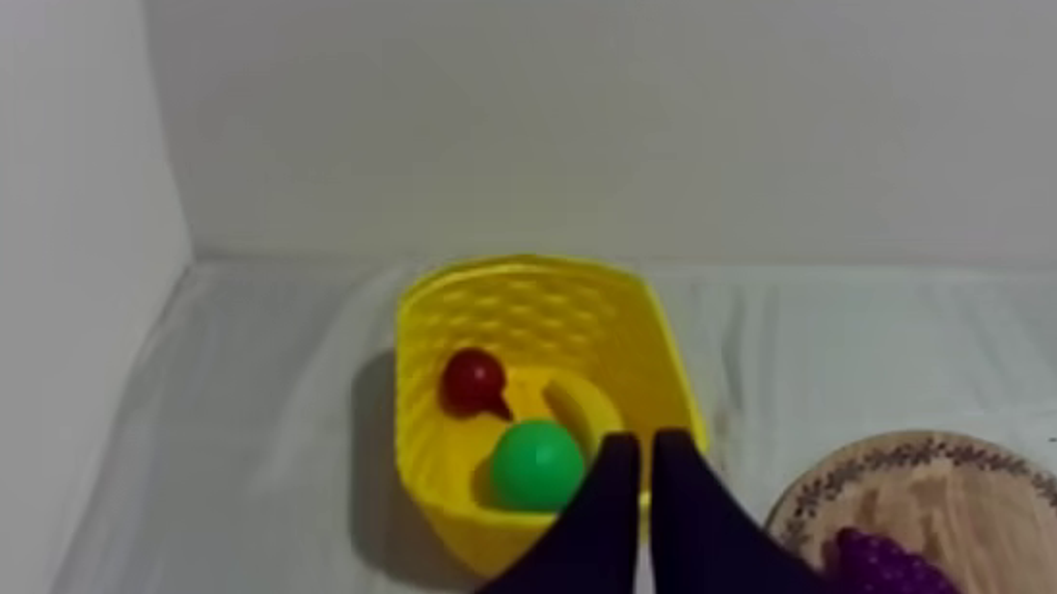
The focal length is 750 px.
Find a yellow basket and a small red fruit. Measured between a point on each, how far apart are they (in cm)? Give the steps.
Yellow basket: at (558, 313), depth: about 60.8 cm
Small red fruit: at (473, 378), depth: about 56.8 cm
Difference in the image plane: about 8.0 cm
Depth difference = 60.8 - 56.8 = 4.0 cm
Distance = sqrt(difference in the image plane^2 + depth difference^2) = sqrt(8.0^2 + 4.0^2) = 8.9 cm
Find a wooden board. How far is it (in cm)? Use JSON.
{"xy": [932, 488], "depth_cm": 57.2}
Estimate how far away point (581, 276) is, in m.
0.59
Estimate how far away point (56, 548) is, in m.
0.42
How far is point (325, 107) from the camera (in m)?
0.65
